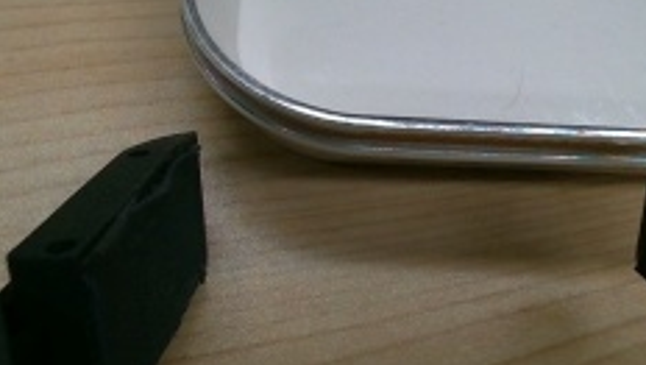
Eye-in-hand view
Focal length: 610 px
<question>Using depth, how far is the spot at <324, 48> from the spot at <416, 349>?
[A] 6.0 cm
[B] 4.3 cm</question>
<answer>A</answer>
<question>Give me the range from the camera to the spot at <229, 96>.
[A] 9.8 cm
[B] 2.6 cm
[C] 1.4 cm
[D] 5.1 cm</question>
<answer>A</answer>
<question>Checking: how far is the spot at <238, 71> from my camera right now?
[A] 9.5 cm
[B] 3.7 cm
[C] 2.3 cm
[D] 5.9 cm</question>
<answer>A</answer>
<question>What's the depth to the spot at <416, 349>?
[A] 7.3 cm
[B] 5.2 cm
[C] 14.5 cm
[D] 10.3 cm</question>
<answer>D</answer>
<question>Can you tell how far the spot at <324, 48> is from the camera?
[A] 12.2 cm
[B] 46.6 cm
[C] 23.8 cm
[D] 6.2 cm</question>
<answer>A</answer>
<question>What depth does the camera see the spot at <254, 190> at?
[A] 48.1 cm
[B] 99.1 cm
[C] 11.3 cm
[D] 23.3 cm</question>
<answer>C</answer>
